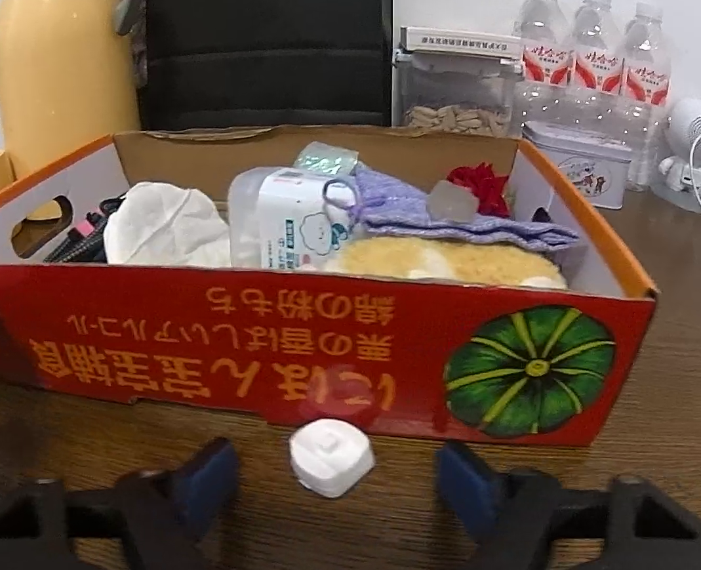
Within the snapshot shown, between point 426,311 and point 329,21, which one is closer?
point 426,311

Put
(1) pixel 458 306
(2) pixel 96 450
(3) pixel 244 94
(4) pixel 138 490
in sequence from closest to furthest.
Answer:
(4) pixel 138 490
(1) pixel 458 306
(2) pixel 96 450
(3) pixel 244 94

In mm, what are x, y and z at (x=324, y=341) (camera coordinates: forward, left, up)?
(156, 8, -18)

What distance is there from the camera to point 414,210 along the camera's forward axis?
19.1cm

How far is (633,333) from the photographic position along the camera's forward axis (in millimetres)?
141

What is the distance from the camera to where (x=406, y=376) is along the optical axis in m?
0.160

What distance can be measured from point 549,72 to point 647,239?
0.207 meters

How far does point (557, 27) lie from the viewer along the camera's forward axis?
0.445 metres

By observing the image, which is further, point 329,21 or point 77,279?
point 329,21

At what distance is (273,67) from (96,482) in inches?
16.29

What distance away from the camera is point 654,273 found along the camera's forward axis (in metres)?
0.315

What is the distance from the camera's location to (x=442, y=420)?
170mm

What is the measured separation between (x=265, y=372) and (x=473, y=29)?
494 millimetres

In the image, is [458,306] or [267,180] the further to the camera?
[267,180]

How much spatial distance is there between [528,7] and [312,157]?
1.140 feet

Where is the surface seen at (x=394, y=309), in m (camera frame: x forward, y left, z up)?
(0.147, -0.013, -0.007)

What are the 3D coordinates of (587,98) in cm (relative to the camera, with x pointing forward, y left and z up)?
(46.0, -25.7, 20.8)

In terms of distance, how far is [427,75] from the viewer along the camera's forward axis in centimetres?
41.3

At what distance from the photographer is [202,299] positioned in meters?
0.152

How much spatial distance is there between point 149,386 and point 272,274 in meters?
0.078

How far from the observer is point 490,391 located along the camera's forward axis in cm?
15.9

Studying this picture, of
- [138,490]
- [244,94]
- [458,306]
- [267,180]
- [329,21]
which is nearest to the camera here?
[138,490]

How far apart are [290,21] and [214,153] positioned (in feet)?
0.568
